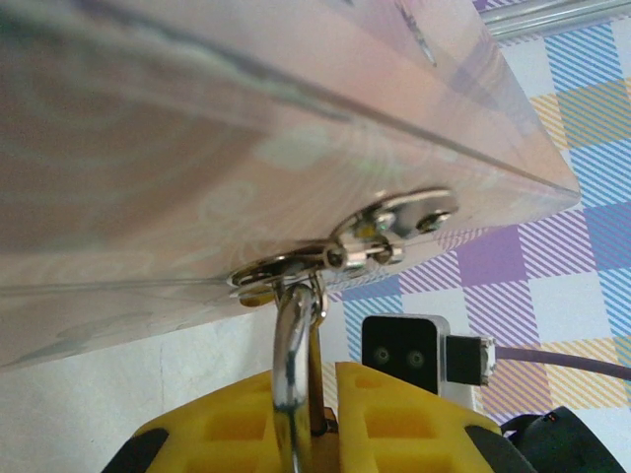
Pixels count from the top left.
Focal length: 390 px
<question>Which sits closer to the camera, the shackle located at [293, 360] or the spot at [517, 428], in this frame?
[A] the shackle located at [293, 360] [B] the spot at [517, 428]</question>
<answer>[A] the shackle located at [293, 360]</answer>
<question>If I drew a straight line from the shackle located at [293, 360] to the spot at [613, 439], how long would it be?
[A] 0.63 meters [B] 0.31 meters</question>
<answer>[A] 0.63 meters</answer>
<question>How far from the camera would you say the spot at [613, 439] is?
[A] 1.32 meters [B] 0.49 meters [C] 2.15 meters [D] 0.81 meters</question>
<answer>[B] 0.49 meters</answer>
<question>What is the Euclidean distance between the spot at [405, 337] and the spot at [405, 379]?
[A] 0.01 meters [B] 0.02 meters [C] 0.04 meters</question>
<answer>[B] 0.02 meters</answer>
